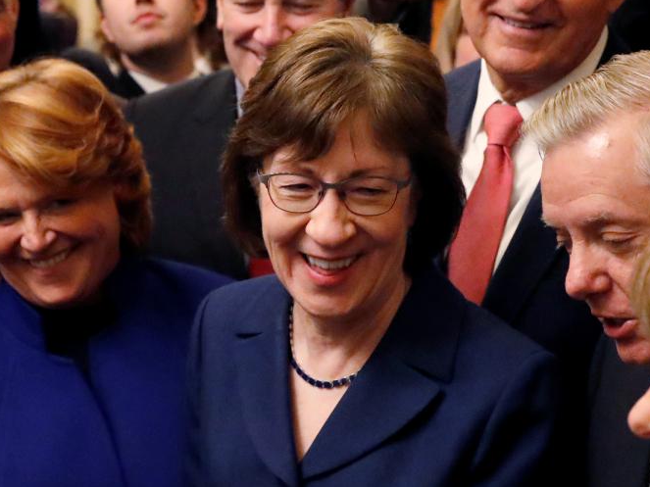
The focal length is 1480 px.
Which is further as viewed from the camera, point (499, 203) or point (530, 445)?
point (499, 203)

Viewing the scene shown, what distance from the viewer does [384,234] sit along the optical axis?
2.23 m

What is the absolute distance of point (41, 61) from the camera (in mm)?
2709

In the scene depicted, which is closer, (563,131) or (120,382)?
(563,131)

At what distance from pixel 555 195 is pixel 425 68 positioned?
0.32m

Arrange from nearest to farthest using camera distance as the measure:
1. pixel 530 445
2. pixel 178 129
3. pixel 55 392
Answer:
pixel 530 445 → pixel 55 392 → pixel 178 129

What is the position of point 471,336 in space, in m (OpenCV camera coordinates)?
(0.22, 0.14, 2.22)

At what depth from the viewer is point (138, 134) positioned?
333 cm

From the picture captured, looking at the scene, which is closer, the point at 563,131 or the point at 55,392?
the point at 563,131

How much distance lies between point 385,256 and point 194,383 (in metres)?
0.40

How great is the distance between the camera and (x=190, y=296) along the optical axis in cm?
272

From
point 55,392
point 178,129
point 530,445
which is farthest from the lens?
point 178,129

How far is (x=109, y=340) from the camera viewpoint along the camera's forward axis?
2617 mm

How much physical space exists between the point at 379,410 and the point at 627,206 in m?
0.47

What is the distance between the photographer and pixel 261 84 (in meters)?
2.27

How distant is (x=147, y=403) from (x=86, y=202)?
37 centimetres

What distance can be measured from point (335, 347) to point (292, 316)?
0.35ft

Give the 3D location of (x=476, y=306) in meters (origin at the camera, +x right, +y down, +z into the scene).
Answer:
(0.23, 0.10, 2.29)

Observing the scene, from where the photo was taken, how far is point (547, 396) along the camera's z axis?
2.15 m

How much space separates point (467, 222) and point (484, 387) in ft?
1.70

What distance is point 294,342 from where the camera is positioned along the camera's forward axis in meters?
2.36

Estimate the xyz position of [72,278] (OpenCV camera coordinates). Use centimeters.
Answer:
(-45, 6, 259)

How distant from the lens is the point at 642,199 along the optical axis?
6.65 feet
